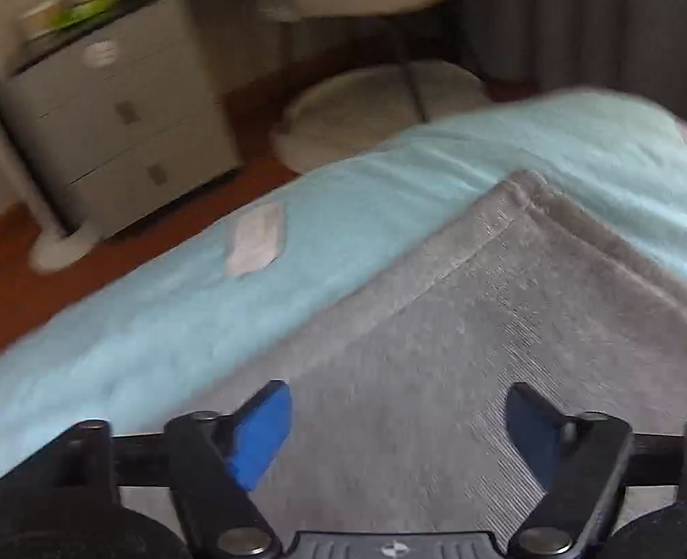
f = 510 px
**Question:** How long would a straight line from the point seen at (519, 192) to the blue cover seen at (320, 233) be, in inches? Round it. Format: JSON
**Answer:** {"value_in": 5}

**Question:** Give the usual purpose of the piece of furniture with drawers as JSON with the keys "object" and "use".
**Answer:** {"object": "drawer unit", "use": "storing things"}

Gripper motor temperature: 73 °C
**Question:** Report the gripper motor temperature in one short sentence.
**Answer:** The gripper motor temperature is 73 °C.

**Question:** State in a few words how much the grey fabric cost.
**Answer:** Can't tell from the photo.

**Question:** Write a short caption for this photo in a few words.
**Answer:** Gripper above grey fabric on light blue bedding

